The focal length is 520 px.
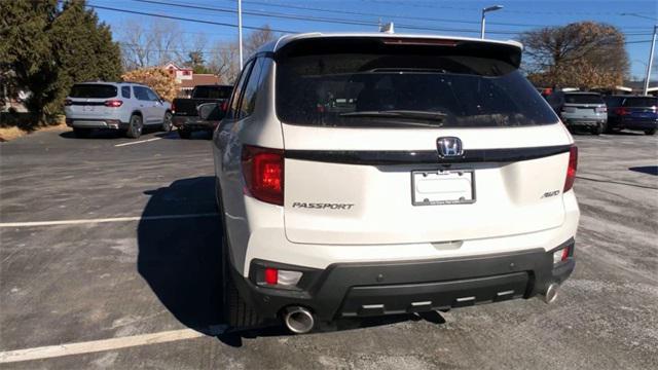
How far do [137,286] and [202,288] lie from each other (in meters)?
0.53

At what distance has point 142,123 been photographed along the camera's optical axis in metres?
17.4

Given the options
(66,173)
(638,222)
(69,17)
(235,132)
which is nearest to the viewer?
(235,132)

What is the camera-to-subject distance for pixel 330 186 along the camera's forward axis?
8.15ft

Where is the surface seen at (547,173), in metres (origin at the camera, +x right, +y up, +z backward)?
(1.18, 0.06, -2.81)

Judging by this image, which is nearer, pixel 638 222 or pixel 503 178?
pixel 503 178

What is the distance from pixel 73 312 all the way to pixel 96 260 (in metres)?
1.13

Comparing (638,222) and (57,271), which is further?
(638,222)

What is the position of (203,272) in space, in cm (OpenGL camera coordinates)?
(-105, -74, -436)

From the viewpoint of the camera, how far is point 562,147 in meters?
2.87

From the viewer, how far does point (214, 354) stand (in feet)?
10.2

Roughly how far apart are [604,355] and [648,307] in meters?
0.96

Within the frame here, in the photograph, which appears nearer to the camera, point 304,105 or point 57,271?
point 304,105

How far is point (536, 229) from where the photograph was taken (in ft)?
9.09

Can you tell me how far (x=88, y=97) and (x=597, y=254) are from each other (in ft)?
49.5

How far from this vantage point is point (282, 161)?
2.47m

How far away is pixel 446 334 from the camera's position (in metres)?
3.34

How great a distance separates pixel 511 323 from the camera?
11.5 ft

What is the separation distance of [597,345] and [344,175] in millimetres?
2008

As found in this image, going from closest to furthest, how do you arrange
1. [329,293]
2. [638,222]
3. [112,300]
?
[329,293], [112,300], [638,222]

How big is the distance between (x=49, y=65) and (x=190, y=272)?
15981 millimetres

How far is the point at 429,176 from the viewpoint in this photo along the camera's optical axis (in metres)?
2.56

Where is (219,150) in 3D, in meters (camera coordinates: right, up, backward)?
(-0.84, 0.26, -4.00)
